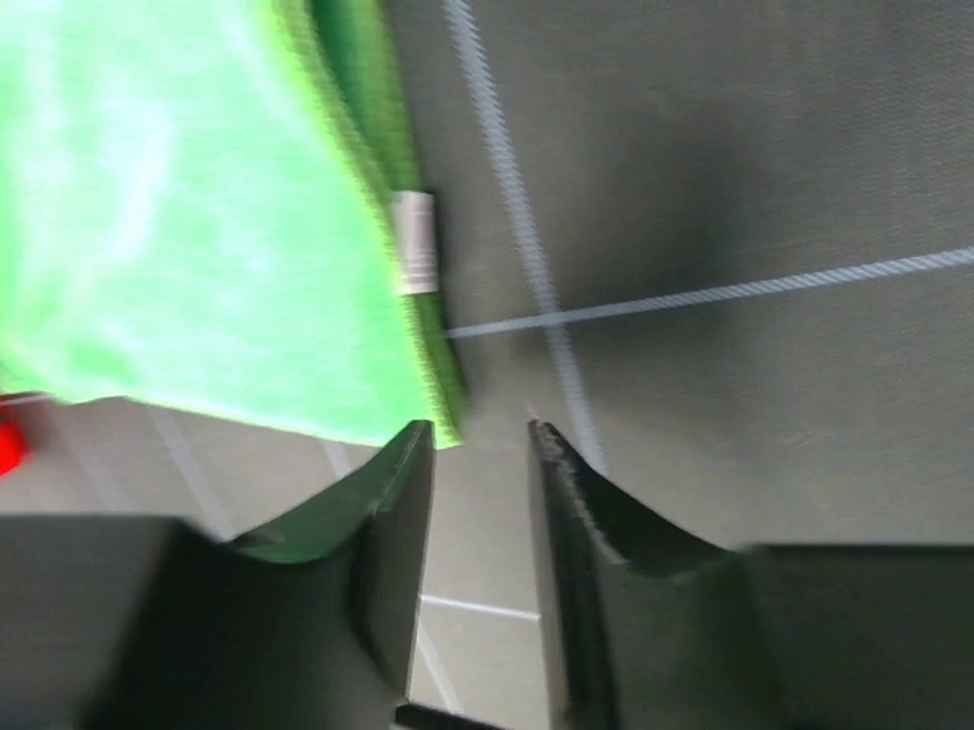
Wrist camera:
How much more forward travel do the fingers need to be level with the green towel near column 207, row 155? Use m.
0.071 m
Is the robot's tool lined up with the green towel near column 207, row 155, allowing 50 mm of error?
no
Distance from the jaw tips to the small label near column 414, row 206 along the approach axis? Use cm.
4.5 cm
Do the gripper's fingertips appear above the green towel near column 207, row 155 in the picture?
no
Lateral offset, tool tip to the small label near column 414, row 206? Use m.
left 0.016 m
